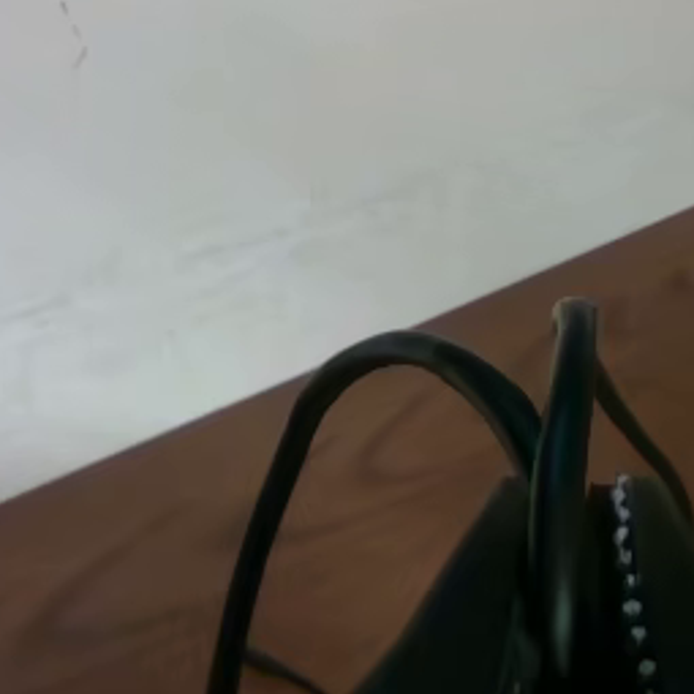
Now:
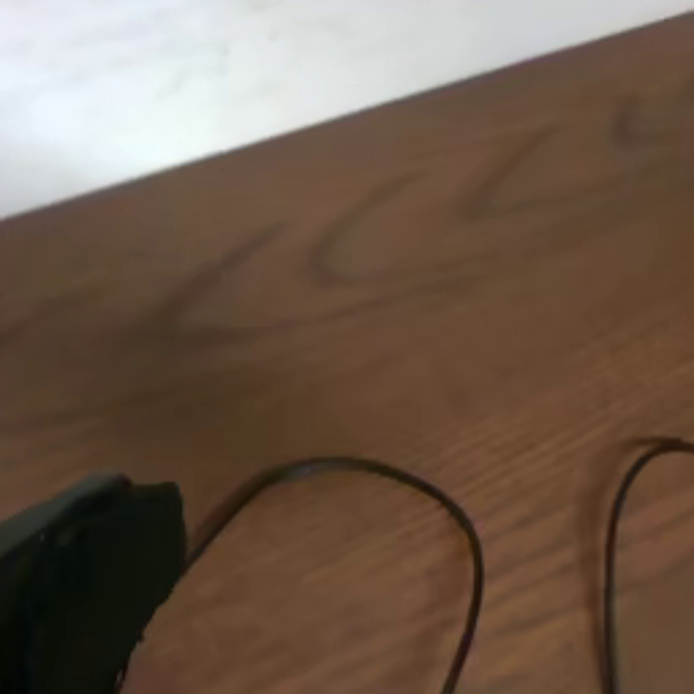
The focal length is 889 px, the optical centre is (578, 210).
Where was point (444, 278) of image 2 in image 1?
[472, 469]
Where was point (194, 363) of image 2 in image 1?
[269, 561]
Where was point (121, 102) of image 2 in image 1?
[201, 350]
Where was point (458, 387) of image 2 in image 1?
hidden
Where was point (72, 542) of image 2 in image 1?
on the gripper
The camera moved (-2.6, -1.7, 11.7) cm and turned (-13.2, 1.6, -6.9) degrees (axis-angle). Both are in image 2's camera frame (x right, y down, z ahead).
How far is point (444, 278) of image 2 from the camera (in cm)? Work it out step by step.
Same point in image 1: (472, 469)
Lens distortion: small
Corrected for the turn = (472, 469) rotated by (13.2, -1.6, 6.9) degrees = (434, 243)
Parallax in y = 243 - 278 = -35 px
Pixels from centre = 243 - 210 = 33 px
Depth = (focal length * move down - pixels from centre * move ahead) / parallax = (889 * (-1.7) - 33 * 11.7) / (-35) = (-1511.3 - 386.1) / (-35) = -1897.4 / (-35) = 54.2 cm
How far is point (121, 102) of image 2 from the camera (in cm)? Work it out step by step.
Same point in image 1: (201, 350)
Lens distortion: small
Corrected for the turn = (201, 350) rotated by (13.2, -1.6, 6.9) degrees = (171, 97)
Parallax in x = 171 - 121 = 50 px
Pixels from centre = 171 - 578 = -407 px
Depth = (focal length * move right - pixels from centre * move ahead) / parallax = (889 * (-2.6) - (-407) * 11.7) / 50 = (-2311.4 - (-4761.9)) / 50 = 2450.5 / 50 = 49.0 cm
